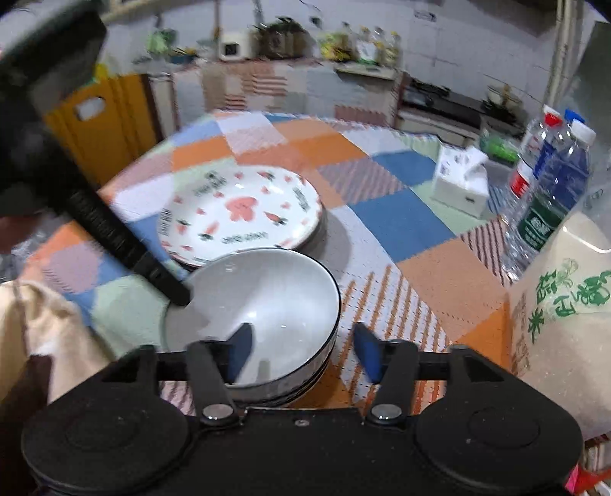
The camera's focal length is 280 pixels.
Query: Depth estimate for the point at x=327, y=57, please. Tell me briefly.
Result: Somewhere near 143.0 centimetres.
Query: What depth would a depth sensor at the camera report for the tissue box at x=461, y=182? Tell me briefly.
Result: 39.1 centimetres from the camera.
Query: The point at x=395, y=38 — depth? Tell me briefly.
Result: Roughly 125.5 centimetres from the viewpoint.
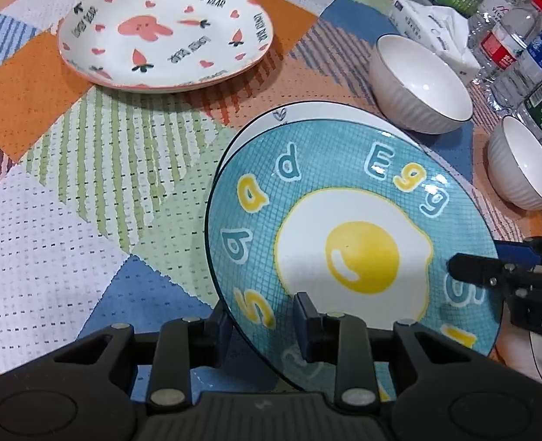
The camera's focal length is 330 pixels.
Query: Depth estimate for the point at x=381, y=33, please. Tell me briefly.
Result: Somewhere near 38.6 centimetres.
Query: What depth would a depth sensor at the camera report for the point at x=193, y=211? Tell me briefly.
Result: 21.1 centimetres from the camera.
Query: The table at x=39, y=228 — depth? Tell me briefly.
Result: Roughly 17.4 centimetres from the viewpoint.
